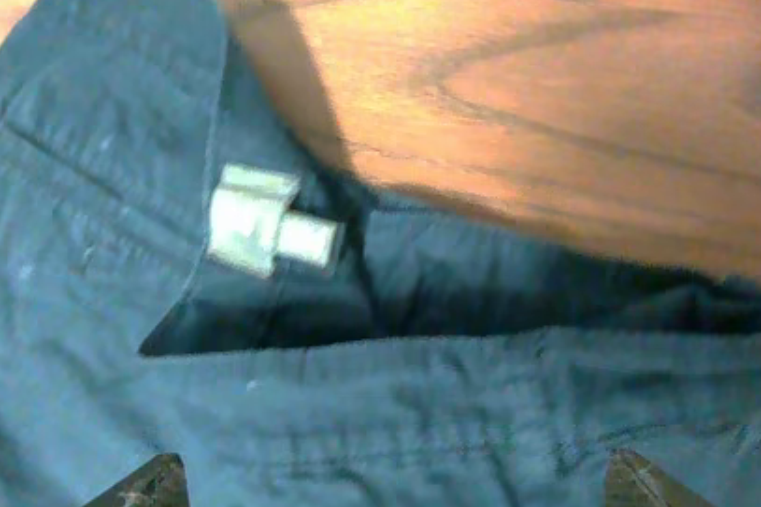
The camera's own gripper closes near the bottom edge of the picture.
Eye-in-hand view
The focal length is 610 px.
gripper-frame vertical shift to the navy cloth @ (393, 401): down by 0.067 metres
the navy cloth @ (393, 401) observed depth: 0.231 metres
